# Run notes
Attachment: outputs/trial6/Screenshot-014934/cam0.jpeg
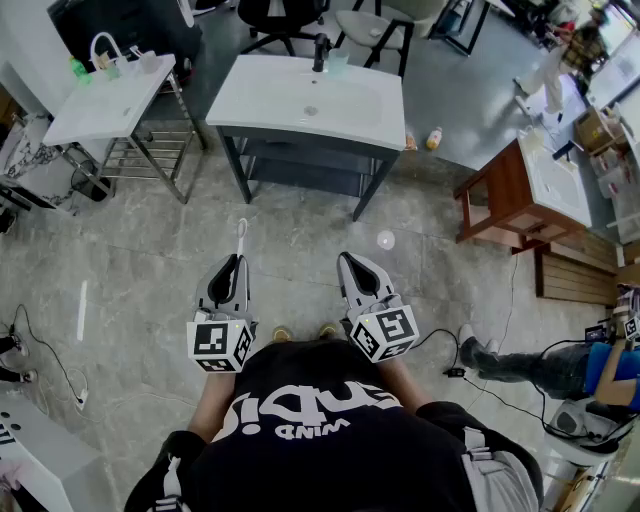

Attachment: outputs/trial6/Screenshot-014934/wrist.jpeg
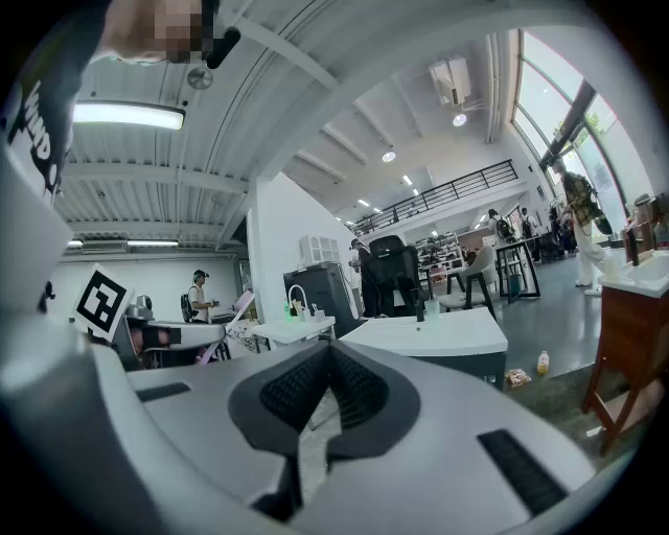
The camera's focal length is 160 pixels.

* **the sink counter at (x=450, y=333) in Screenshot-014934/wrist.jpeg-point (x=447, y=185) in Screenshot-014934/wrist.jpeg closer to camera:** sink counter at (x=450, y=333) in Screenshot-014934/wrist.jpeg
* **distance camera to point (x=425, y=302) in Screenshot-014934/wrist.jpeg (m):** 0.8
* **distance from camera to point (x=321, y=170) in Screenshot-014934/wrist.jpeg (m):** 6.0
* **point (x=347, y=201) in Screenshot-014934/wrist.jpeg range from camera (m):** 7.1
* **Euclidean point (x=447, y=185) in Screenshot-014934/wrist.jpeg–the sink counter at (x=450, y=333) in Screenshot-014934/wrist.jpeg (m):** 6.5
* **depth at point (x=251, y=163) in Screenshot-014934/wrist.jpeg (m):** 1.9
